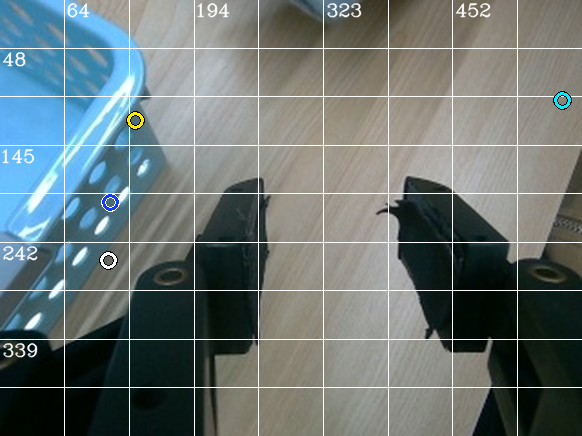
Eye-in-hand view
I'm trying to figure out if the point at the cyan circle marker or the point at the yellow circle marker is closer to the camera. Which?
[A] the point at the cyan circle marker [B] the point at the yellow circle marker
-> [B]
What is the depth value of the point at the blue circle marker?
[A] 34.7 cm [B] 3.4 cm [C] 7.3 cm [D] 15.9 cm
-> [D]
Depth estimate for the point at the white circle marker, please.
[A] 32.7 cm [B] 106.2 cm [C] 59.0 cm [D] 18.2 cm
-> [D]
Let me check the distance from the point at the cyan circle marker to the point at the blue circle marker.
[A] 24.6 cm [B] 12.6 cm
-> [A]
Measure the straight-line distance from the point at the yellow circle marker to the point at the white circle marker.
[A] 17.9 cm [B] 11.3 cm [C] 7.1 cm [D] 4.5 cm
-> [C]
